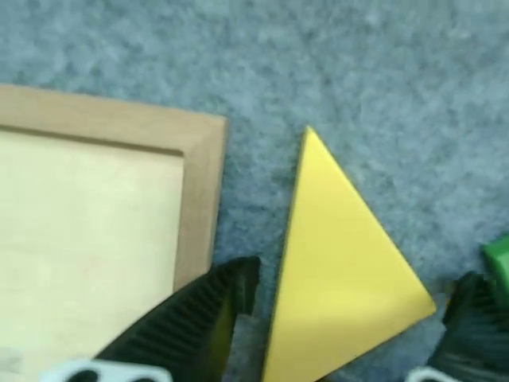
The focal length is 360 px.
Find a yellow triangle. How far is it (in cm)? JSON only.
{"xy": [351, 292], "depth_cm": 10.7}
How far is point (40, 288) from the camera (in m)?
0.116
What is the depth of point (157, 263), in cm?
11.2
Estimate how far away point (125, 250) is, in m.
0.111
